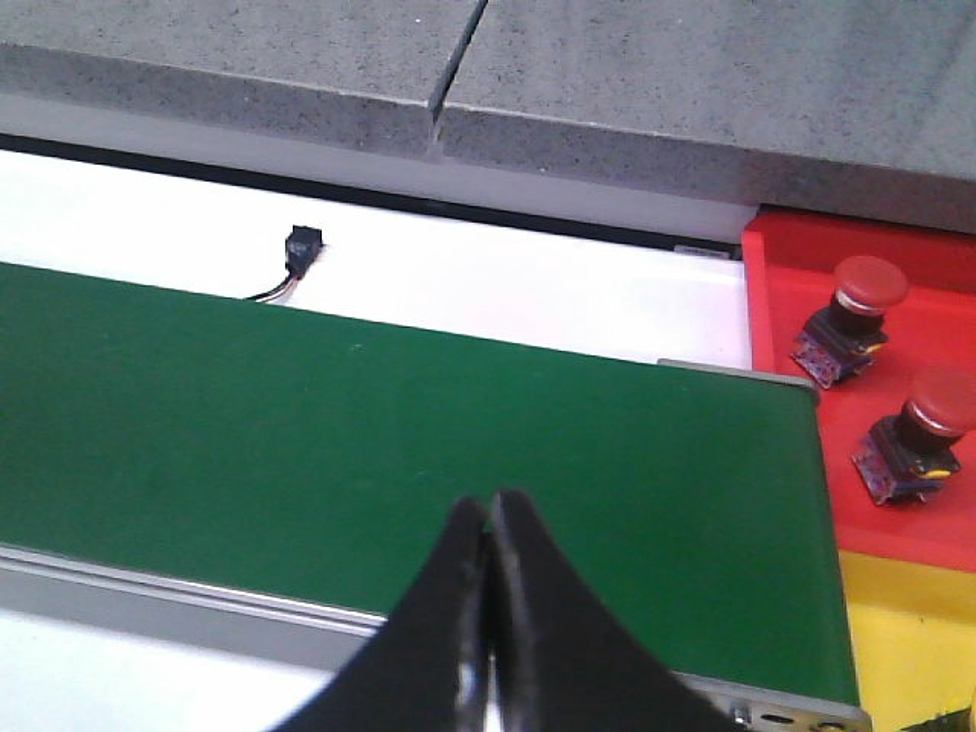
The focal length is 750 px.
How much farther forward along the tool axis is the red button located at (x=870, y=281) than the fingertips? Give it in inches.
11.7
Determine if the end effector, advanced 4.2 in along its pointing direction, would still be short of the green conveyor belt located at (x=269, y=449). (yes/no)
yes
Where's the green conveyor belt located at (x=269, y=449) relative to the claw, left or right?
left
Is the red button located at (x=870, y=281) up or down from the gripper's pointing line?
down
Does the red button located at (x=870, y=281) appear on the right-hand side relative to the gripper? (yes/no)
yes
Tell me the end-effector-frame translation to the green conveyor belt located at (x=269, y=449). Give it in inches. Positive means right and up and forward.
-3.9, -3.4, 7.6
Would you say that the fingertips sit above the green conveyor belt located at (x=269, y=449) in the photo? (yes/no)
no
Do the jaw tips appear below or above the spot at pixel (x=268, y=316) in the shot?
below
